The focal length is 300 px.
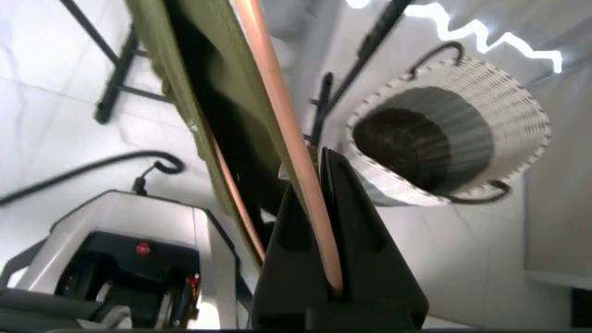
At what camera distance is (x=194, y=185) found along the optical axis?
990 mm

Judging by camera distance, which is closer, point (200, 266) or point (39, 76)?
point (200, 266)

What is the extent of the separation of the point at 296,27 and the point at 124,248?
3.121ft

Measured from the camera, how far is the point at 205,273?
0.706 meters

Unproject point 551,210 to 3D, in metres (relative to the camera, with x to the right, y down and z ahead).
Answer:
(0.945, 0.164, 1.081)

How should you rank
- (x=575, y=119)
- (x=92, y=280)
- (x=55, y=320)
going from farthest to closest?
(x=575, y=119), (x=92, y=280), (x=55, y=320)

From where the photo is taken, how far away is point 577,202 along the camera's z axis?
1.009m

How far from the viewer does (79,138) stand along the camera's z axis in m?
0.957

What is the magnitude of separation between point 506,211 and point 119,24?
63.35 inches

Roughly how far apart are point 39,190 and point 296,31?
101.8cm

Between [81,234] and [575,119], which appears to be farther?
[575,119]

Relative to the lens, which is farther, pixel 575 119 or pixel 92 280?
pixel 575 119

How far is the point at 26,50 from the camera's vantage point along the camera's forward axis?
3.216 feet

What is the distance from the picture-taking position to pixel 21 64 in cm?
96.9

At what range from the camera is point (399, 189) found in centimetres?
68.0

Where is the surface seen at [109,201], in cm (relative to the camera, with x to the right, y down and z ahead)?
(-44.2, 8.4, 70.6)

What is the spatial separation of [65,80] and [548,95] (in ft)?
5.931

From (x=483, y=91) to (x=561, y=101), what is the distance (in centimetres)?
64.5

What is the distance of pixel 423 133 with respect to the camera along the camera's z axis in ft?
3.382

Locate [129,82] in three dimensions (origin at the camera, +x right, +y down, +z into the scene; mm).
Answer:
(-567, -285, 1014)

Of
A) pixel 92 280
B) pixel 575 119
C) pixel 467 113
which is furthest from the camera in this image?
pixel 575 119

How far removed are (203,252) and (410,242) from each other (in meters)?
0.743

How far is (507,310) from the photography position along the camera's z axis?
109.8cm
